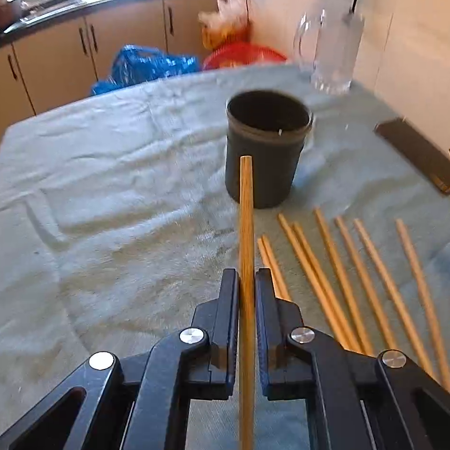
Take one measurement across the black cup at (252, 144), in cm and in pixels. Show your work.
Real size ~ 7.6 cm
Edge pixels: (226, 136), (299, 159)
Apparent size = sqrt((299 - 226)**2 + (159 - 136)**2) = 77 px
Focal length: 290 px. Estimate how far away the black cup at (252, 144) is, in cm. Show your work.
Depth = focal length * real size / apparent size = 290 * 7.6 / 77 = 28.6 cm
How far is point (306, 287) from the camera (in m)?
0.253
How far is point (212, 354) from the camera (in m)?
0.073
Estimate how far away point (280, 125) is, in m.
0.303
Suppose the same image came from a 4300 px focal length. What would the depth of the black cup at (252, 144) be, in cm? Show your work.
Depth = focal length * real size / apparent size = 4300 * 7.6 / 77 = 424.4 cm
